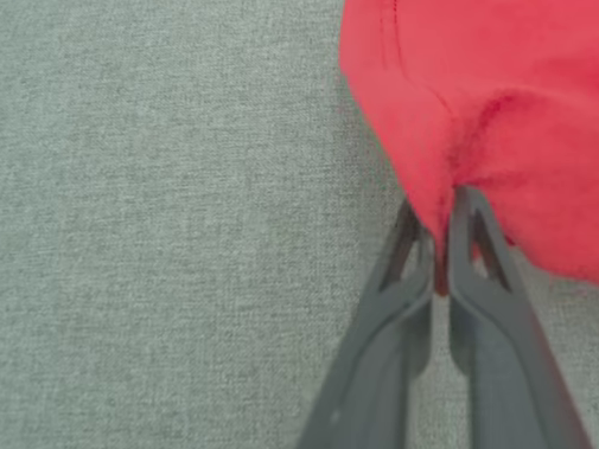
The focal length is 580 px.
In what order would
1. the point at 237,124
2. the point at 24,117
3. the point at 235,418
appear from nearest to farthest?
the point at 235,418 < the point at 237,124 < the point at 24,117

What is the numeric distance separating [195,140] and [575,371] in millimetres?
131

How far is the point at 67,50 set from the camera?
222 mm

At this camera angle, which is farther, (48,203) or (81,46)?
(81,46)

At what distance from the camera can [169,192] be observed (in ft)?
0.62

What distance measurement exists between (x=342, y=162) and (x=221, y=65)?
0.06m

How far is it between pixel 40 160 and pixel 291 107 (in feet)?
0.26

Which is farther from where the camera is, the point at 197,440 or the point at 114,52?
the point at 114,52

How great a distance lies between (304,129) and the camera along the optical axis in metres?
0.19

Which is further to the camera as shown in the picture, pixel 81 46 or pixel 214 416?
pixel 81 46

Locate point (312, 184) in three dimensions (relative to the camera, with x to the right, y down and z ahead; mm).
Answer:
(4, -12, 179)

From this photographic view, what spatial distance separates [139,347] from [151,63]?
96mm

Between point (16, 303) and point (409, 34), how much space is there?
0.14m

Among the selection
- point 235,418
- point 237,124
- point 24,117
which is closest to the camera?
point 235,418

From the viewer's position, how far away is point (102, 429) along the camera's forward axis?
0.560ft

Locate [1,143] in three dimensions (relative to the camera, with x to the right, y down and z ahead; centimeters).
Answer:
(-9.5, -2.7, 21.1)

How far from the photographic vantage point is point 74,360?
0.18 m

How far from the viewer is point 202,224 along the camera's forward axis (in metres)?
0.18

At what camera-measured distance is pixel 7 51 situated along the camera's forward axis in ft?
0.75

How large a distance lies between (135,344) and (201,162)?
0.05m

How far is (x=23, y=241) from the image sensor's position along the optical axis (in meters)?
0.19

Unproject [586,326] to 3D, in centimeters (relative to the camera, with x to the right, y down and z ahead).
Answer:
(7.6, 2.8, 14.9)

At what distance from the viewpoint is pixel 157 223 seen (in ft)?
0.61
